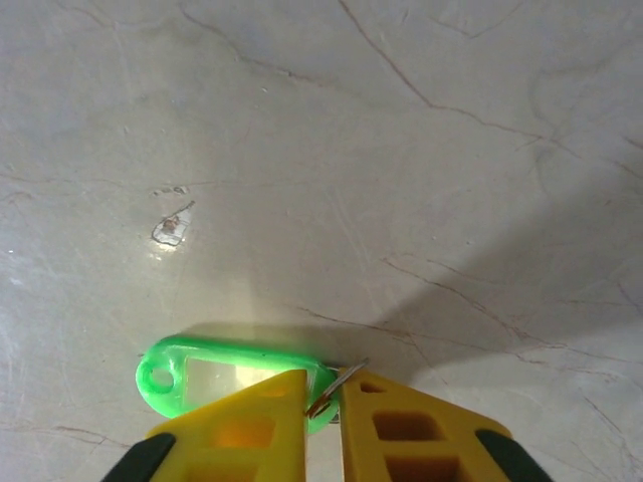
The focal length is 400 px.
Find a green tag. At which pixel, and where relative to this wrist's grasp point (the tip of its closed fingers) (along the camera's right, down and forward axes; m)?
(216, 374), offset (-0.026, -0.003, 0.004)

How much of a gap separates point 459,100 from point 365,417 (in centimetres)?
5.8

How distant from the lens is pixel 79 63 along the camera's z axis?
67mm

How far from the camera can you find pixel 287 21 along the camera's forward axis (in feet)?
0.21

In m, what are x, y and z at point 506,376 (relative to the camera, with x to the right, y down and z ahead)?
(0.046, 0.033, 0.096)

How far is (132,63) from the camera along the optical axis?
0.07m

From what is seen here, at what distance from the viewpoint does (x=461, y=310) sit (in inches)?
3.45

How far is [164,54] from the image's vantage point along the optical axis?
0.07 meters

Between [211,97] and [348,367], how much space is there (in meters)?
0.07

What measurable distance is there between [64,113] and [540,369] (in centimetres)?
11.6

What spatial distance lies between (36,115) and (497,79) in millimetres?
82

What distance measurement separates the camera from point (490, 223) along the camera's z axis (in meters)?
0.08

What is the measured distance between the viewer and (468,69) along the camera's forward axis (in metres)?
0.07

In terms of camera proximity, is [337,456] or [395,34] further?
[337,456]

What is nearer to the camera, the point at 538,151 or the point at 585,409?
the point at 538,151

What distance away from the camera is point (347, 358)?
9.4cm

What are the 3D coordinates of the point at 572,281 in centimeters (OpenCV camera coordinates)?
(5.5, 0.8, 8.4)
